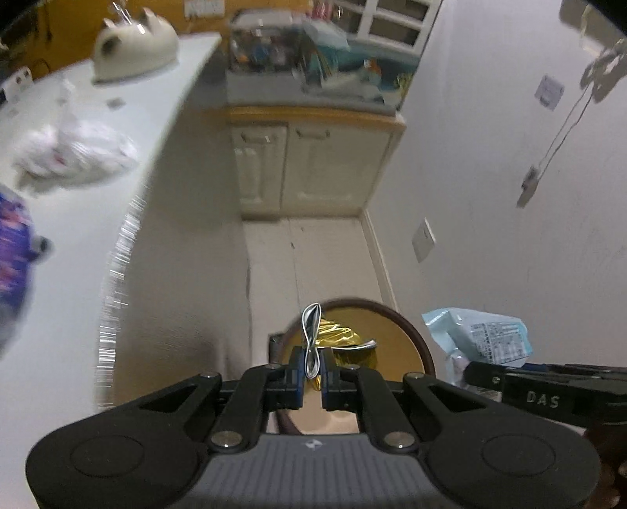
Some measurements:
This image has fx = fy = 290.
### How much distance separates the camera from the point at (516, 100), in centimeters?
Roughly 37.4 cm

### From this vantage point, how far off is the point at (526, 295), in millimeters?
Roughly 440 mm

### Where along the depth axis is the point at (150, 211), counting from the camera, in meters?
Roughly 0.210 m

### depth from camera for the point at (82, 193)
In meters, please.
Roughly 0.190 m

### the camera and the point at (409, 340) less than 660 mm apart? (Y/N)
Y

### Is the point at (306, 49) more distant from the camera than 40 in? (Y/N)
N

